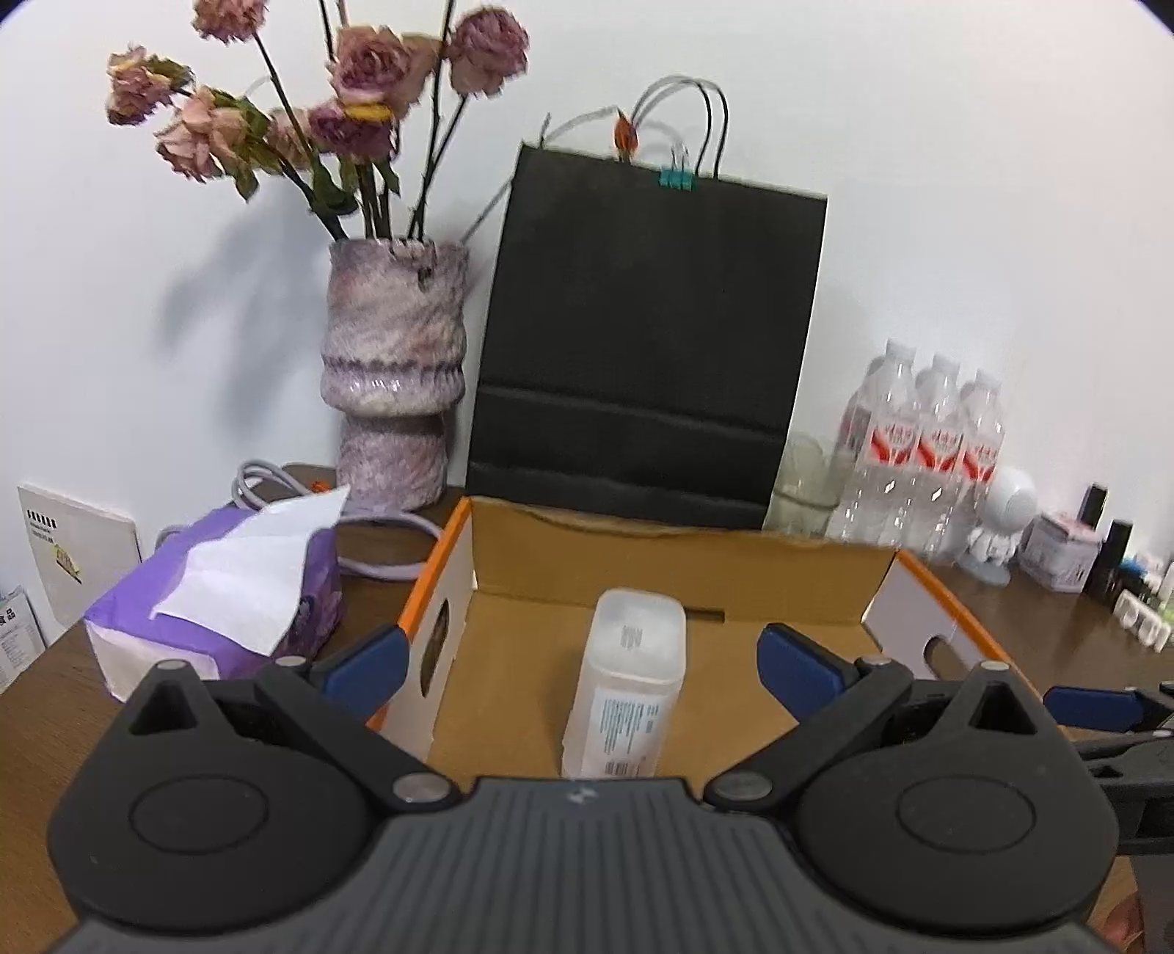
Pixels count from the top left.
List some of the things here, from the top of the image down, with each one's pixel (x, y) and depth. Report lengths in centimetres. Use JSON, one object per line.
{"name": "dried pink rose", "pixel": [489, 47], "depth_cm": 27.0}
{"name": "dried pink rose", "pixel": [370, 61], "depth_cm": 24.5}
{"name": "dried pink rose", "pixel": [335, 132], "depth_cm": 27.4}
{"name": "dried pink rose", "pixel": [281, 135], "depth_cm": 31.8}
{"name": "dried pink rose", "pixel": [200, 140], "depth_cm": 24.3}
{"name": "black paper bag", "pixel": [644, 341], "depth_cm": 40.9}
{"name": "stone vase", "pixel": [393, 351], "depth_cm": 40.5}
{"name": "white plastic bottle", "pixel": [983, 411], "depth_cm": 47.4}
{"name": "clear water bottle", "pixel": [879, 428], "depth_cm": 47.5}
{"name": "clear water bottle", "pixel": [936, 458], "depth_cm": 47.7}
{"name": "gray cable", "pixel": [243, 496], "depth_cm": 42.3}
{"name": "cardboard box", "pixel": [496, 621], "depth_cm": 35.0}
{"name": "purple tissue pack", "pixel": [126, 642], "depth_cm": 17.9}
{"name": "white plastic bottle", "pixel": [633, 666], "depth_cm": 20.7}

